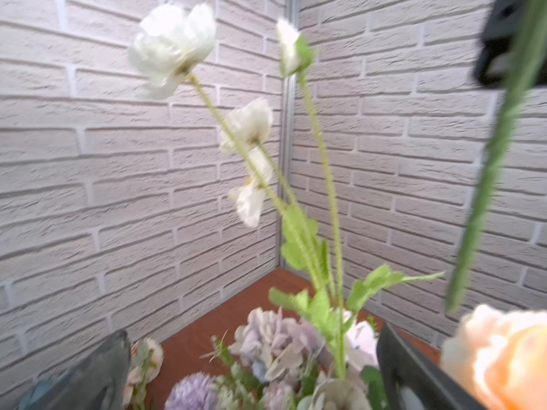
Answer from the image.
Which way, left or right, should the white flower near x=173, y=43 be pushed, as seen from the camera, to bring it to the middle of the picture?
right
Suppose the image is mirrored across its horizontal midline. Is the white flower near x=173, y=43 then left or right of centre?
left
